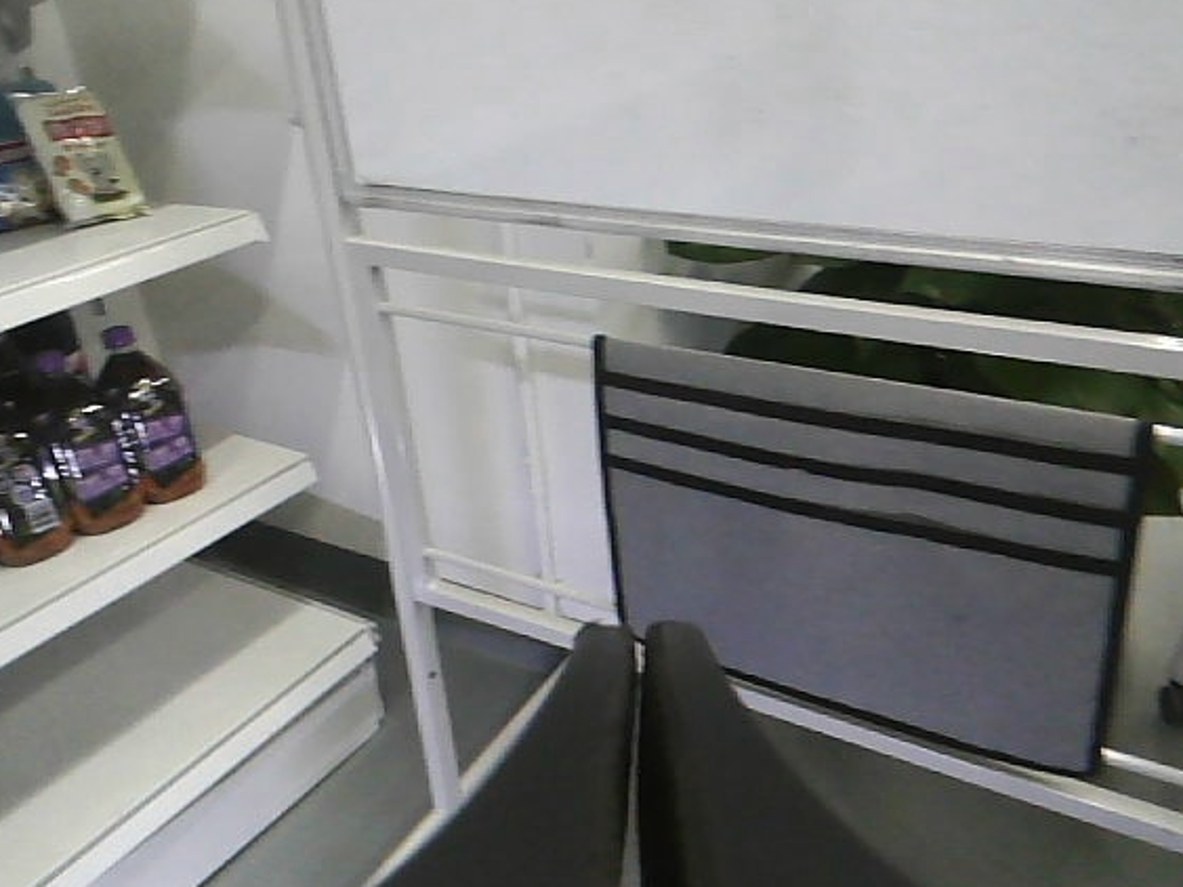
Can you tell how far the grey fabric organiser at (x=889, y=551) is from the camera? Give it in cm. around 77.3 centimeters
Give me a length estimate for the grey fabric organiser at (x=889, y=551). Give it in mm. around 394 millimeters
